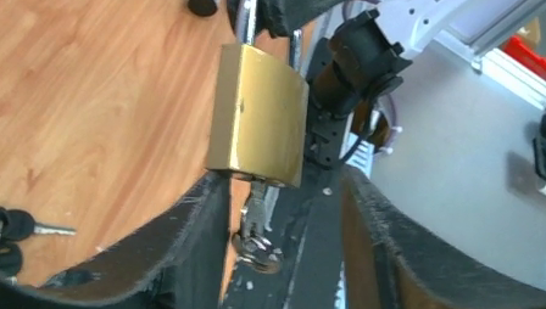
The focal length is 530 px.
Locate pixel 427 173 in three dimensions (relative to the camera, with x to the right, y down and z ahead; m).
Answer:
(0.210, 0.025, 0.714)

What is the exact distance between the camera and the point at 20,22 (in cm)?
53.3

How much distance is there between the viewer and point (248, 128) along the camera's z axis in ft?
0.41

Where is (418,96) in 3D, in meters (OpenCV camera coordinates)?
(0.219, -0.087, 0.779)

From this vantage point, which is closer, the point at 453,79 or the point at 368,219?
the point at 368,219

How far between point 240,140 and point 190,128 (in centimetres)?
45.7

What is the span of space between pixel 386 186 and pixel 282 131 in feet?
1.81

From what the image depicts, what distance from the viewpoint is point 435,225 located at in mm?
679

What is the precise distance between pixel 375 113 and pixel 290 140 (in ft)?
1.95

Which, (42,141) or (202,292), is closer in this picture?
(202,292)

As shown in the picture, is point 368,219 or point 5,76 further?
point 5,76

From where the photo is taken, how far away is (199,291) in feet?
0.31

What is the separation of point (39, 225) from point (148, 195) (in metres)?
0.10

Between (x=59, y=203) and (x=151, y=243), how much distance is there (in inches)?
16.65

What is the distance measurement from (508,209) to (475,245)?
105 millimetres

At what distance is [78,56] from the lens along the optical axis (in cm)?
54.7

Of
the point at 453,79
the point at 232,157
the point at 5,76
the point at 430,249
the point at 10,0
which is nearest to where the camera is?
the point at 430,249

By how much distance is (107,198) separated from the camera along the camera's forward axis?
1.636ft

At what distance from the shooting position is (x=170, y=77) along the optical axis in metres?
0.59

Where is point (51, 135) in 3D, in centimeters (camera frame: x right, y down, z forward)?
(-20.7, -1.9, 49.9)

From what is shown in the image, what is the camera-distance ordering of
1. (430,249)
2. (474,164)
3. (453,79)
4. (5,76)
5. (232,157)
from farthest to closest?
1. (453,79)
2. (474,164)
3. (5,76)
4. (232,157)
5. (430,249)

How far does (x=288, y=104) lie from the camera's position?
13.9 cm

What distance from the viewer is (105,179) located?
1.658 feet
